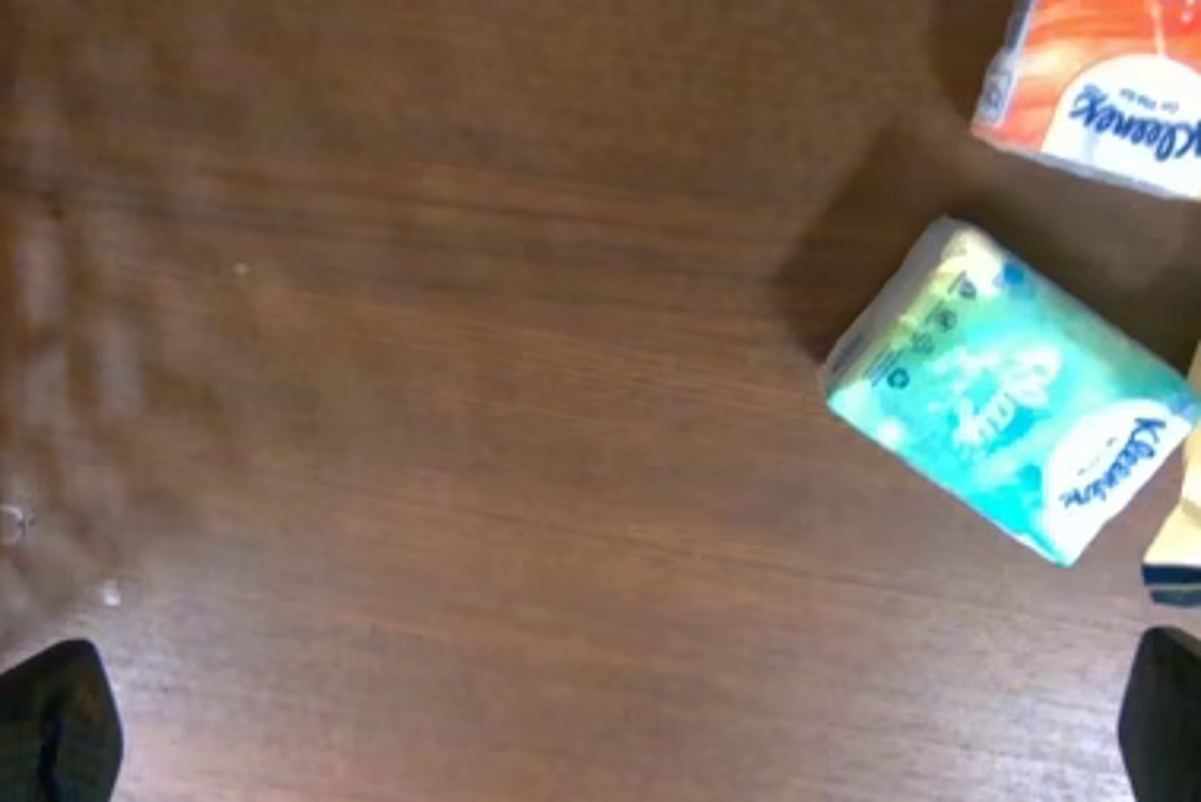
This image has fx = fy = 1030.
- the teal packet at 980,375 depth (from camera): 0.236m
- the teal packet at 980,375 maximum length: 0.076m
- required jaw opening for the teal packet at 980,375: 0.053m
